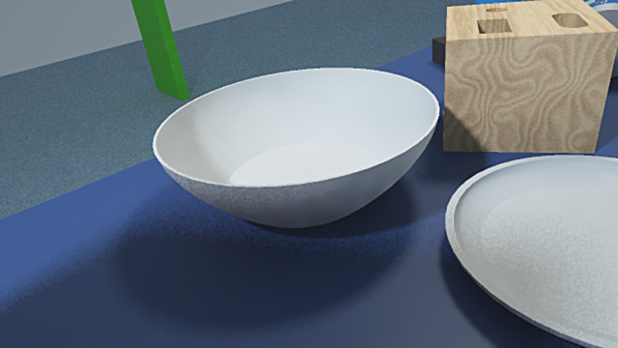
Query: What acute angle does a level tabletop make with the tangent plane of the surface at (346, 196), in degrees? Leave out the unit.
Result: 60
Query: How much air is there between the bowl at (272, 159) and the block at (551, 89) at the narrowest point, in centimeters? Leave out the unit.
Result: 1.8
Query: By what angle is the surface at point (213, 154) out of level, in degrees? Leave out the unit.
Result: 49
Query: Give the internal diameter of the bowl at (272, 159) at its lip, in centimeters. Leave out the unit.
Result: 16.9
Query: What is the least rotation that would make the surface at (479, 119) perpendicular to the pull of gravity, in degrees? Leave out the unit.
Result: 90
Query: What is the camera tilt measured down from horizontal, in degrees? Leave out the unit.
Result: 30
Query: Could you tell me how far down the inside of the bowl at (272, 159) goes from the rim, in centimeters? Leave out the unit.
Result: 4.6
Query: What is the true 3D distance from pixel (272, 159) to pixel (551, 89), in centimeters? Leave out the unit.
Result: 18.9
